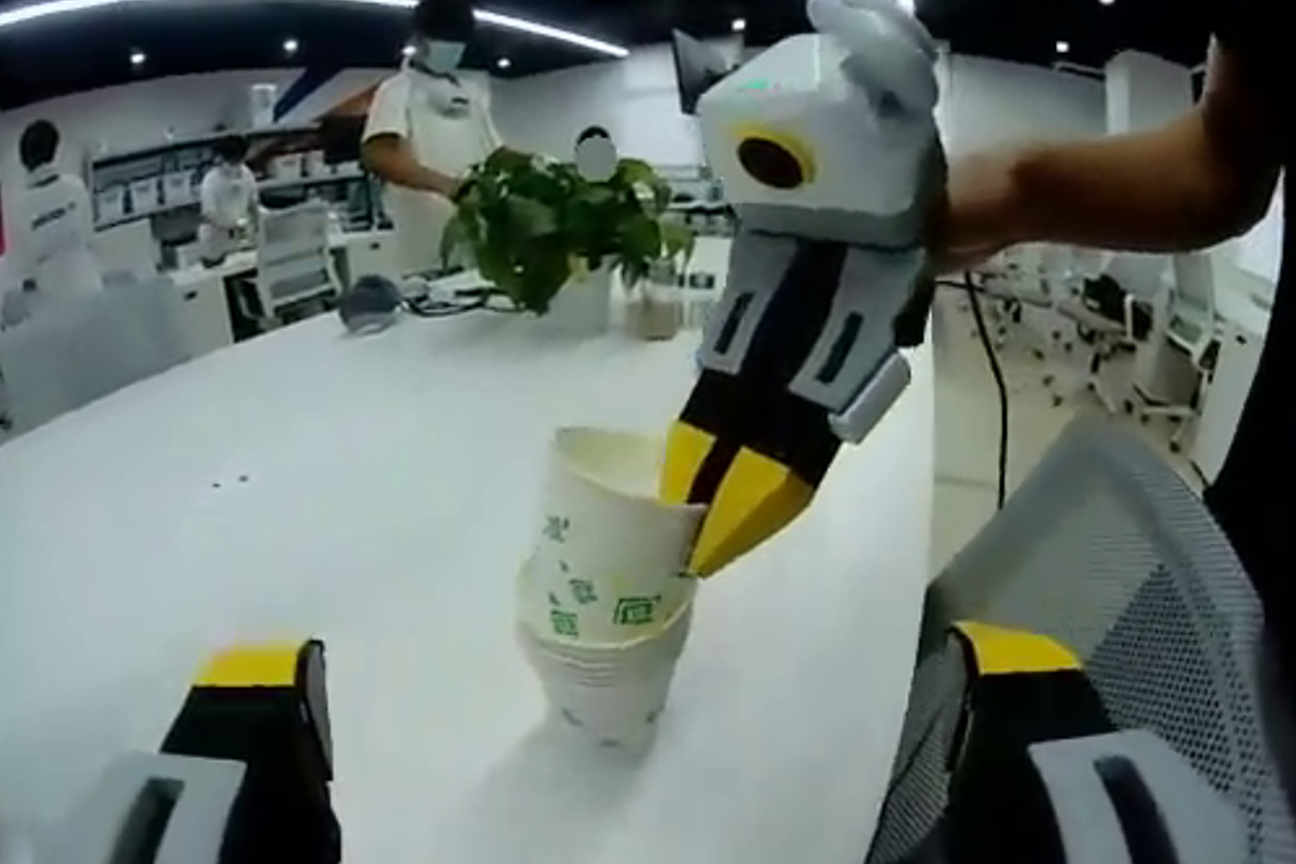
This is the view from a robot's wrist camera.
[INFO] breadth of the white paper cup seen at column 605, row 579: 5.4 cm
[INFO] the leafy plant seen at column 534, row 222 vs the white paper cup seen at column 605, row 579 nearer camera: The white paper cup
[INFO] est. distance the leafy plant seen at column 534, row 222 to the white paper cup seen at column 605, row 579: 65.0 cm
